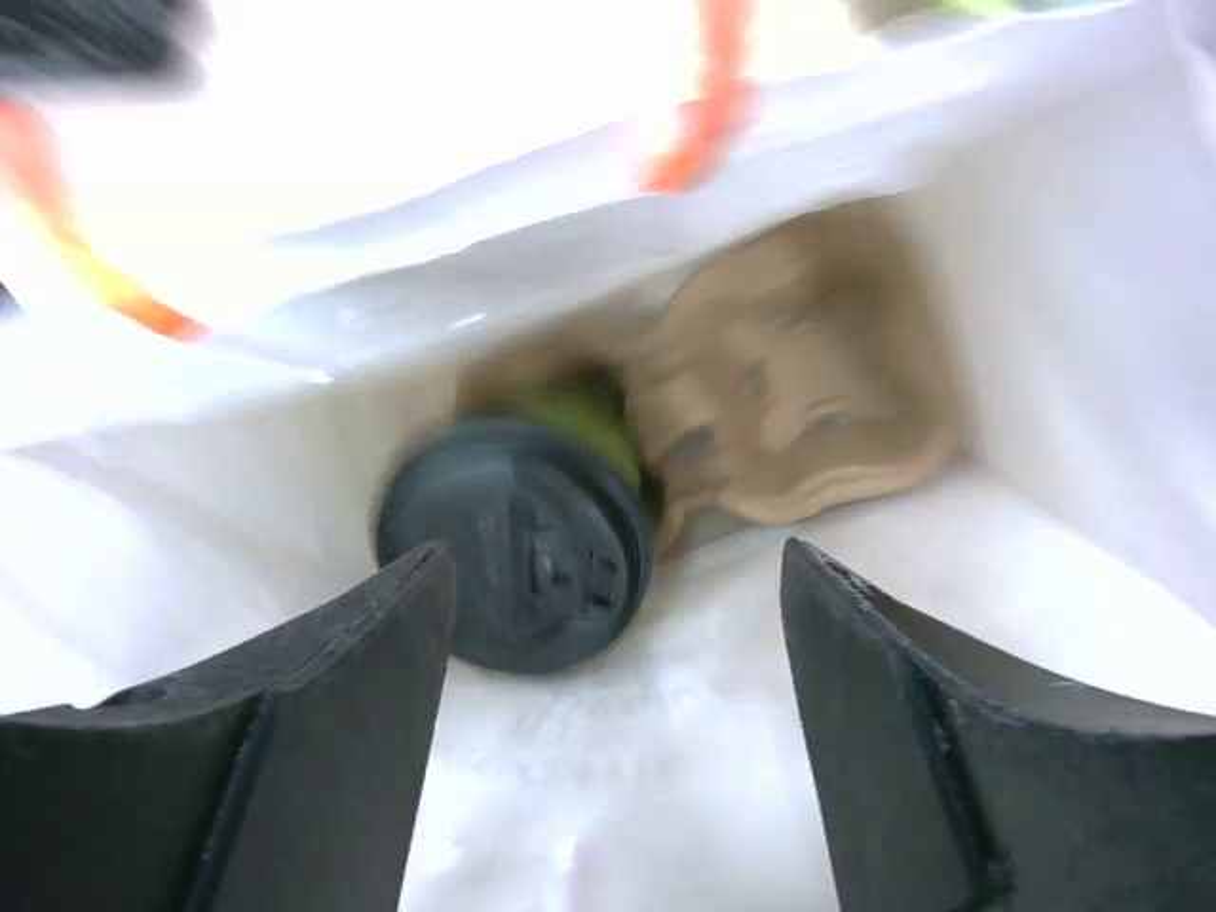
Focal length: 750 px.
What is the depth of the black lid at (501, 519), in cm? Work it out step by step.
Real size ≈ 8.2 cm
Edge pixels: (437, 440), (604, 647)
Size in the image = √((604 − 437)² + (647 − 440)²) = 266 px
Depth = focal length × real size / size in the image = 750 × 8.2 / 266 = 23.1 cm
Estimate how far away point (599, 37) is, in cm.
10.5
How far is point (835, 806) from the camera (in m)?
0.112
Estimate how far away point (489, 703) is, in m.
0.229
